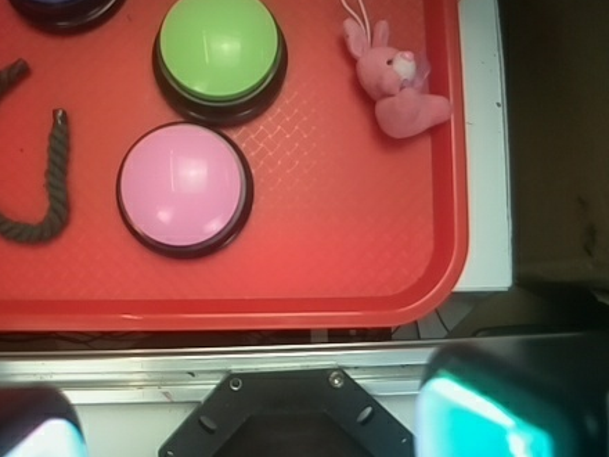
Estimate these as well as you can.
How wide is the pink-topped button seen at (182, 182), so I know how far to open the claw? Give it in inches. approximately 3.1 in
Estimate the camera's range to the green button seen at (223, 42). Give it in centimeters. approximately 26.7 cm
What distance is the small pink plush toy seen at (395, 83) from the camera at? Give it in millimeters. approximately 276 mm
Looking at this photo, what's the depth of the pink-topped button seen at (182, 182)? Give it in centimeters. approximately 26.7 cm
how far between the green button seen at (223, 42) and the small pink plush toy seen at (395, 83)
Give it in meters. approximately 0.107 m
